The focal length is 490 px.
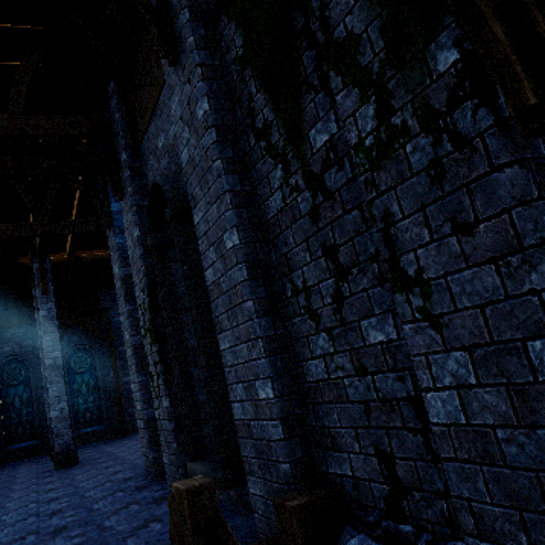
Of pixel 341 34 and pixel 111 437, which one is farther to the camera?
pixel 111 437

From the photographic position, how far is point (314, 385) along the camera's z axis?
14.2ft

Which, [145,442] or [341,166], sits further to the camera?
[145,442]

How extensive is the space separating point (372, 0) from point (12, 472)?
1869 cm

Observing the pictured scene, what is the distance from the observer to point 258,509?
197 inches

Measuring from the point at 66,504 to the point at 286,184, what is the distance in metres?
7.74

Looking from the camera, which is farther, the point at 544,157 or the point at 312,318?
the point at 312,318

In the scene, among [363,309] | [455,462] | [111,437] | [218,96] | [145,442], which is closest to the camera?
[455,462]

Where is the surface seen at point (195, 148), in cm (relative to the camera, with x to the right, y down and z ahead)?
(-89, -140, 540)

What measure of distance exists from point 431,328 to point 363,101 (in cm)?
136

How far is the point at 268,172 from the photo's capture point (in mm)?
4603

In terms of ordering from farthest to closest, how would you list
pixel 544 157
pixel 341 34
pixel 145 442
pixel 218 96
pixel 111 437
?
pixel 111 437 → pixel 145 442 → pixel 218 96 → pixel 341 34 → pixel 544 157

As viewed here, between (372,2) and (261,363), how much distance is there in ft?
9.99

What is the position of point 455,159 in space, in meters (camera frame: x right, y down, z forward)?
(0.86, -0.54, 2.42)

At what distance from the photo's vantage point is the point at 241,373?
499cm

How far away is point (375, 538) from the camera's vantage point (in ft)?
11.9

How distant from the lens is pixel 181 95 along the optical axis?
5597mm

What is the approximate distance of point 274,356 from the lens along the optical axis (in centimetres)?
461

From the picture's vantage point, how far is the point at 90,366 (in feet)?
76.0

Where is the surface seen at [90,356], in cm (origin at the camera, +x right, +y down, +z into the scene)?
(-903, 415, 2327)

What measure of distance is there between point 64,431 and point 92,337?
29.1ft

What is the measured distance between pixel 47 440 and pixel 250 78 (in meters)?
21.1

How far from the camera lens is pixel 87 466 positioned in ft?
45.1
